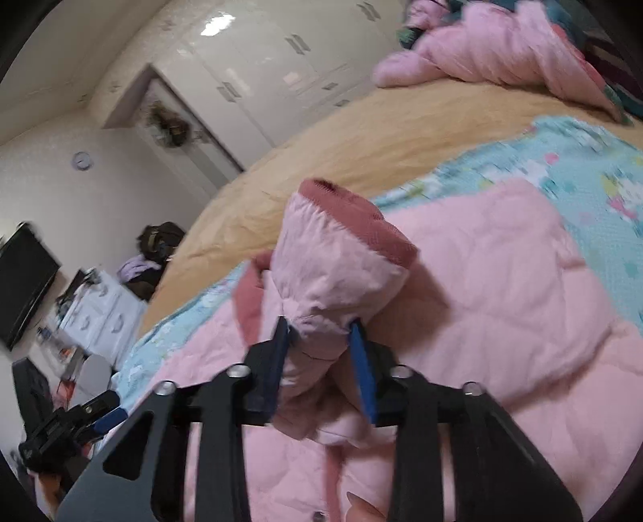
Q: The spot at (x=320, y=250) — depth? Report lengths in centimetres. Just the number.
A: 12.3
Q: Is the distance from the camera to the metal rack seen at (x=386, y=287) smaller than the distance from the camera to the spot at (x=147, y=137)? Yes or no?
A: Metal rack not visible
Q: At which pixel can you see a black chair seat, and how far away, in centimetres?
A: Black chair seat not visible
